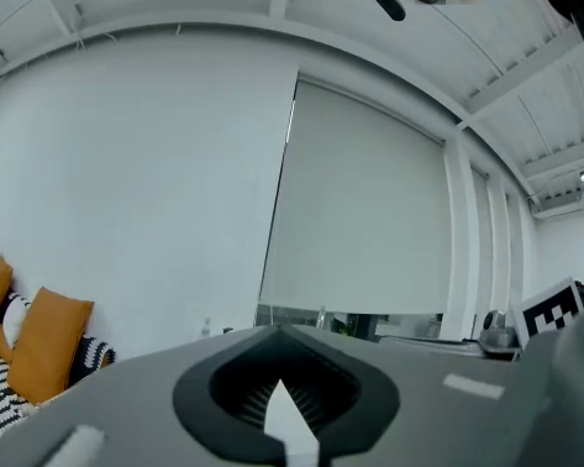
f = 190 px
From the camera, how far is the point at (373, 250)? The z-distance from the camera to the point at (373, 250) is 111.9 centimeters.
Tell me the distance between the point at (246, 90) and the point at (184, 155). Measured point to point, the point at (246, 90) and the point at (184, 155) are 52.5 centimeters apart.
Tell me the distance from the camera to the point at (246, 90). The estimated depth of the point at (246, 90) from the camera is 88.5 centimeters.
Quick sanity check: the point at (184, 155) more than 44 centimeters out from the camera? yep
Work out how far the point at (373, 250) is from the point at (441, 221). The 3D distance between the point at (373, 250) and the point at (441, 221) comes to 82.2 centimeters.
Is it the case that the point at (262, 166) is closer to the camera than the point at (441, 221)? yep
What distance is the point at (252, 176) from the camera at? The estimated depth of the point at (252, 176) from the camera is 81.8 centimeters.
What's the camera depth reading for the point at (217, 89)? The image puts the point at (217, 89) at a depth of 84.3 centimeters.
